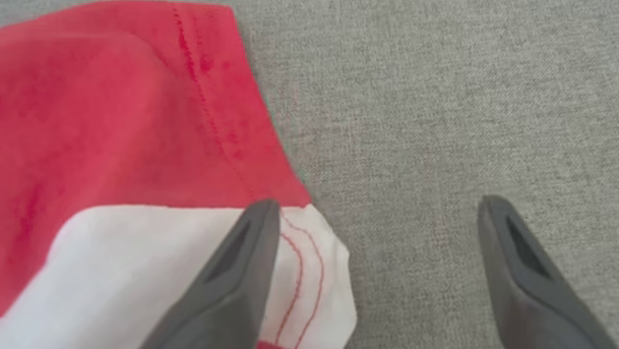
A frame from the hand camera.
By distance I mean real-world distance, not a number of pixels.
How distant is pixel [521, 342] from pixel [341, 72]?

12.3 centimetres

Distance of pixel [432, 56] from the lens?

17.4 centimetres

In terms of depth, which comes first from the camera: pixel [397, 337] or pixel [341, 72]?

pixel [397, 337]

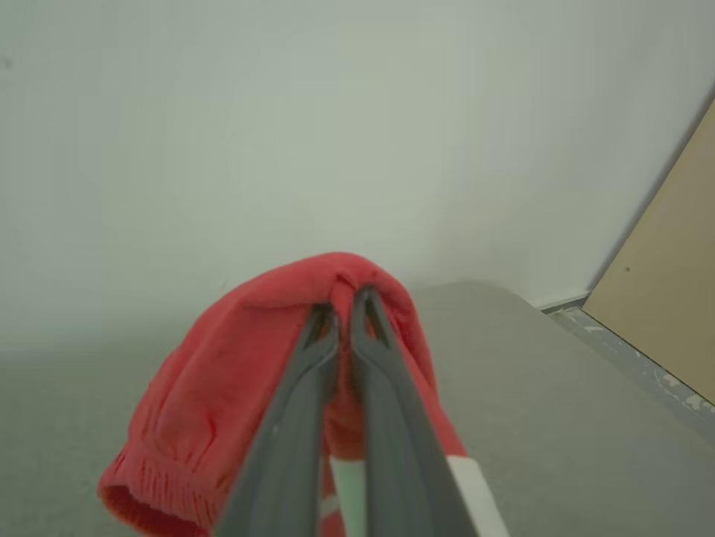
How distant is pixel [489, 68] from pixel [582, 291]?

94.8 centimetres

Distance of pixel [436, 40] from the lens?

54.3 centimetres

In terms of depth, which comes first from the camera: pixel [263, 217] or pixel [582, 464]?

pixel [582, 464]

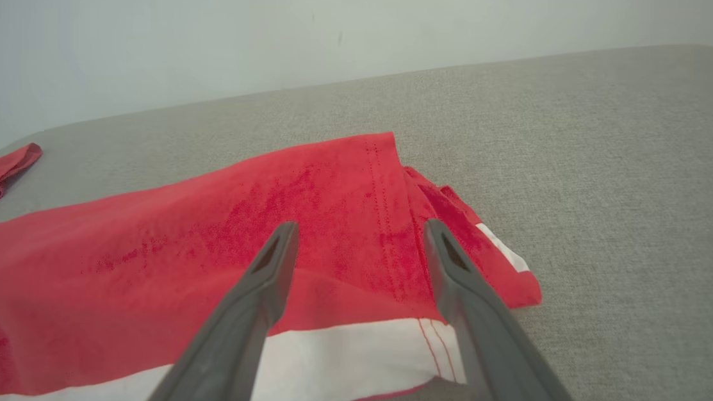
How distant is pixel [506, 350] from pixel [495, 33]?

55.0 centimetres

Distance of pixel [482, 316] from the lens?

7.2 centimetres

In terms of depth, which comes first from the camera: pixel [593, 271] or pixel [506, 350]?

pixel [506, 350]

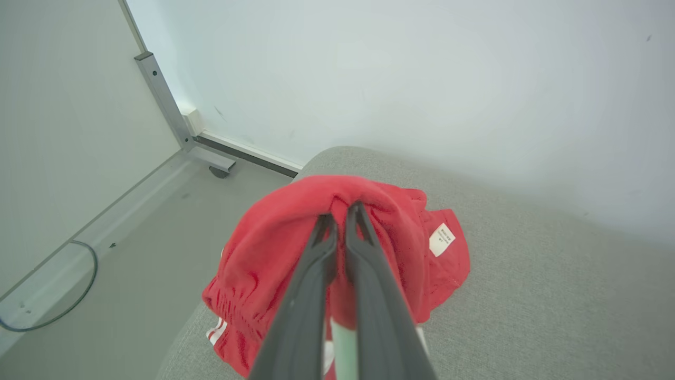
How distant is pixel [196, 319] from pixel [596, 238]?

61.0 centimetres

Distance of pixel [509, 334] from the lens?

29.6 centimetres

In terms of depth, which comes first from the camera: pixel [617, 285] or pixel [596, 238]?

pixel [617, 285]

